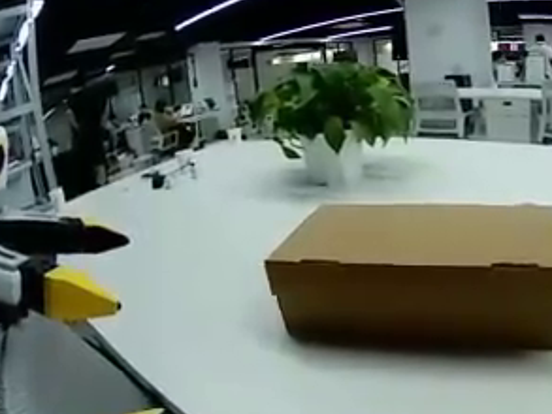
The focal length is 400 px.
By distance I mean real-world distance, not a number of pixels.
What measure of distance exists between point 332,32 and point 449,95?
117.66 inches

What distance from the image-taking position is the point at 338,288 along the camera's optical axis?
0.367 meters

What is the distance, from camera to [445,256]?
321 millimetres

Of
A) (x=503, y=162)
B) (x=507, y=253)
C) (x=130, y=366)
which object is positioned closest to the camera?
(x=507, y=253)

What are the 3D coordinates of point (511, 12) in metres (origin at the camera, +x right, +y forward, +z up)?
(3.414, 4.916, 3.229)

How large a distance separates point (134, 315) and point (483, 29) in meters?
6.113

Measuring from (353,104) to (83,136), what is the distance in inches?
209.16

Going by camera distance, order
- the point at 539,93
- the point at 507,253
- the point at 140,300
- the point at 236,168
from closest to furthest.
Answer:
1. the point at 507,253
2. the point at 140,300
3. the point at 236,168
4. the point at 539,93

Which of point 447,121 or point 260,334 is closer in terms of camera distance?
point 260,334

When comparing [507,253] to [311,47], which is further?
[311,47]

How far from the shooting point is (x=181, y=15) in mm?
5917

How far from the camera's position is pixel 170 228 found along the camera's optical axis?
34.90 inches

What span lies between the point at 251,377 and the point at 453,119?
11.442 feet

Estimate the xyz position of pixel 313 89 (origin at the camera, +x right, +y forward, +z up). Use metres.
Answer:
(0.069, 0.805, 0.245)

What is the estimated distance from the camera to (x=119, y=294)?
2.020ft

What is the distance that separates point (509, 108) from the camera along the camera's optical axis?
9.227 feet

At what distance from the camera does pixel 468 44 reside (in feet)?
16.329

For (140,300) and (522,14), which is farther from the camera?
(522,14)

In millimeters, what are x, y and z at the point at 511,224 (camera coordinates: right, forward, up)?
(235, 349, -15)

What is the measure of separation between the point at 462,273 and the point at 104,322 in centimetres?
48.8

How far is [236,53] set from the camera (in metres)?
5.924

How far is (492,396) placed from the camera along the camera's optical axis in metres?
0.260

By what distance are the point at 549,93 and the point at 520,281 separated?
318.2 cm
